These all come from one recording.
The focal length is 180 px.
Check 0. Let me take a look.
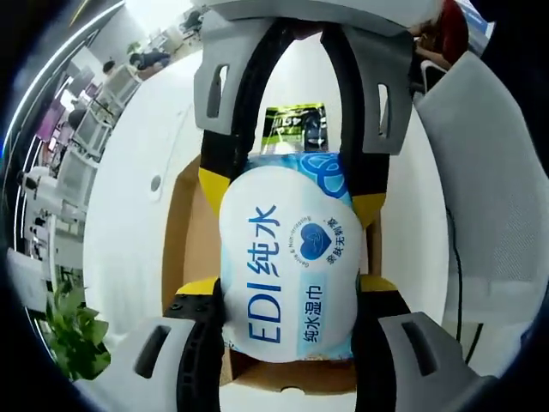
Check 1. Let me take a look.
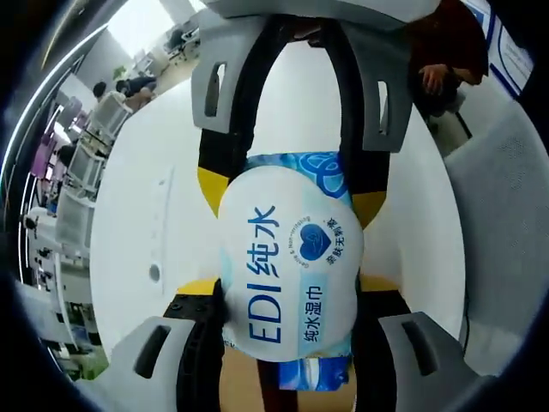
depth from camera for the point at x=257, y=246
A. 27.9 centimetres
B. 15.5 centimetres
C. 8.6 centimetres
C
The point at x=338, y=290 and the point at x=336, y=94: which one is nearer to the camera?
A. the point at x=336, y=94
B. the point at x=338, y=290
B
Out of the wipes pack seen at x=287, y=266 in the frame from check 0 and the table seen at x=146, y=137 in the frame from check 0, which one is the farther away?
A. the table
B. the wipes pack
A
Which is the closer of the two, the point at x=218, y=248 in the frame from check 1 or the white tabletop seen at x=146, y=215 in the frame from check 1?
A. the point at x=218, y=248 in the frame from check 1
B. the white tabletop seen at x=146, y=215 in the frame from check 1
A
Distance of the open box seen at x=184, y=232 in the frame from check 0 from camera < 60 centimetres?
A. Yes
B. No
A
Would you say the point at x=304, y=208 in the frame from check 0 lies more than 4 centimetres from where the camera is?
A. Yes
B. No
A
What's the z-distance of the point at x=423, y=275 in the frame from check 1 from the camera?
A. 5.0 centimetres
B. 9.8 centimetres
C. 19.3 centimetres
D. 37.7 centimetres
C
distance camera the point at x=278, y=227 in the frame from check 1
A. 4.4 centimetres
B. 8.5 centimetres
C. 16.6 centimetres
B
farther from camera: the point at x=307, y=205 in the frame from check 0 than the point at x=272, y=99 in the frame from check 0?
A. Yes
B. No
B
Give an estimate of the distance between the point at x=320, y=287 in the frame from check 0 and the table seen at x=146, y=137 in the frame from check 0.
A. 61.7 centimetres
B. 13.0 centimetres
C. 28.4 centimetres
A
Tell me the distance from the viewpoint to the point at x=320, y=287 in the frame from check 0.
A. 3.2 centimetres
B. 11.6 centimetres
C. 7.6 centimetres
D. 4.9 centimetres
C
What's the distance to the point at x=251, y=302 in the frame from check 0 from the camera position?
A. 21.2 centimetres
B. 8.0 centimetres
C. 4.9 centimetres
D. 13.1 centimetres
B
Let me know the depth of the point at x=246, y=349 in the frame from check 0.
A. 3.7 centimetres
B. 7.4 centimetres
B
